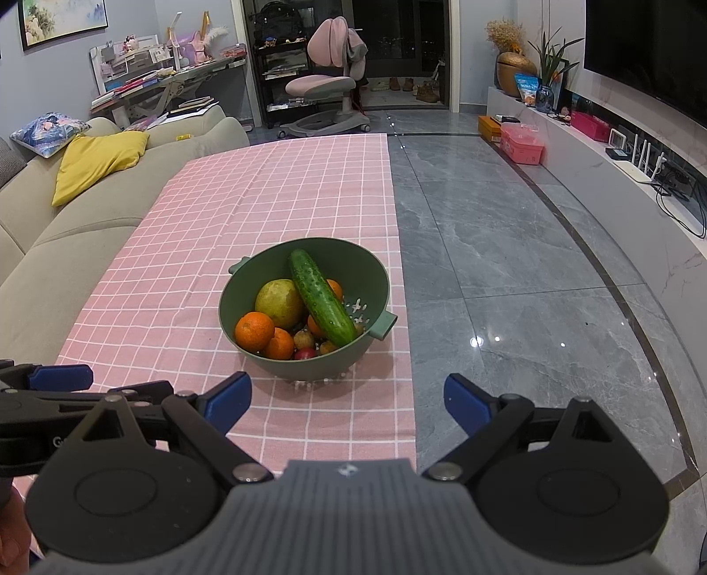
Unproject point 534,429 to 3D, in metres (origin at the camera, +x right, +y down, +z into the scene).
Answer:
(0.050, 0.035, 0.075)

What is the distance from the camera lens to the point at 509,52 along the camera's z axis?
171.4 centimetres

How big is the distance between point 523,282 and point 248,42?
267.8 centimetres

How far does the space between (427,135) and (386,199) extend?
177.6 centimetres

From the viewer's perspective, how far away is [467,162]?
1.729m

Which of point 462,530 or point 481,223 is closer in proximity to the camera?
point 462,530

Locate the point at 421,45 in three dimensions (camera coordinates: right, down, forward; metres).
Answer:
(0.848, -2.948, 2.965)

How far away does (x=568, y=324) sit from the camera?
2.889 feet

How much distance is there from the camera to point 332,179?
746 mm

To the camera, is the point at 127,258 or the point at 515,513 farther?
the point at 127,258

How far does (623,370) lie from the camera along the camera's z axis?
2.399ft

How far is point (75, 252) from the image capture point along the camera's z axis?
682mm

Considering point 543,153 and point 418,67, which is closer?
point 543,153

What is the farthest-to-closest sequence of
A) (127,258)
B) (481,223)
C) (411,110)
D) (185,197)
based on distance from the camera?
(411,110) > (481,223) > (185,197) > (127,258)

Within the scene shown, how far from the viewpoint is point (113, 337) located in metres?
0.459

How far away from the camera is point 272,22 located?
1.895 metres

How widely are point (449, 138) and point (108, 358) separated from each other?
2274mm

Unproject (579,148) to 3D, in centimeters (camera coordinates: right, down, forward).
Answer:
(117.9, -76.9, 126.2)

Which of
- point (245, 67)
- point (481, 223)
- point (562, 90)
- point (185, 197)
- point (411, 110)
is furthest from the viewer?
point (411, 110)

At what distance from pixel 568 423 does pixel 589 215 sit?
1721 millimetres

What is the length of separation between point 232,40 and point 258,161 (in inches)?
86.77

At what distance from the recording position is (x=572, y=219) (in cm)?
126.9

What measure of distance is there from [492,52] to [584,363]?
262.6 cm
